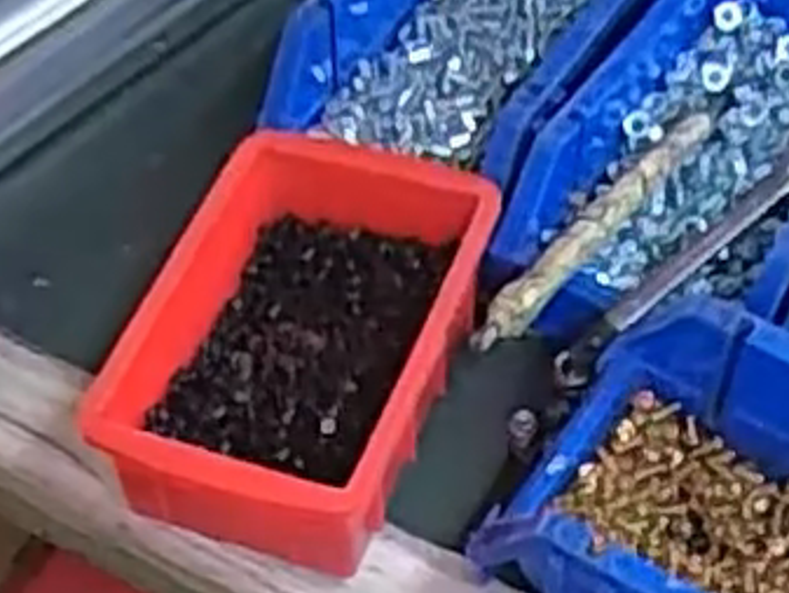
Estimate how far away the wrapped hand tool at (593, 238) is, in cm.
51.0
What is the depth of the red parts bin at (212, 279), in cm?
50.1
